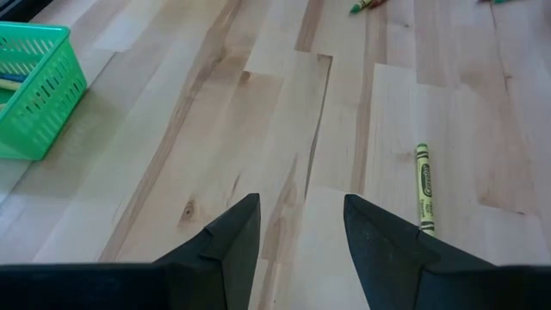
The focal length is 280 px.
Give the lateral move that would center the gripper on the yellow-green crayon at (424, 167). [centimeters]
In the left-right direction, the yellow-green crayon at (424, 167) is displaced from the claw by 10.7 cm right.
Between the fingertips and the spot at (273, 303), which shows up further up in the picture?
In the picture, the fingertips appear further up.
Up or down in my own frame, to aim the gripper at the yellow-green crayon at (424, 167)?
In the tool frame, the vertical direction toward the yellow-green crayon at (424, 167) is down.
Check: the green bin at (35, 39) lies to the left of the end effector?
yes
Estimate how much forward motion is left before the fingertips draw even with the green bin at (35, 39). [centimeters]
The along-axis distance from the fingertips to the green bin at (35, 39) works out to 16.2 cm.
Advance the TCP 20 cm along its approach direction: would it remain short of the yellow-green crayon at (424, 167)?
no
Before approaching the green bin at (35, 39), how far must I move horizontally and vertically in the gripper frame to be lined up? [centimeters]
The in-plane displacement from the gripper axis to the green bin at (35, 39) amounts to 22.1 cm left and 7.0 cm up.
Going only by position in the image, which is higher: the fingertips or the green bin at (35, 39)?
In the image, the green bin at (35, 39) appears higher than the fingertips.
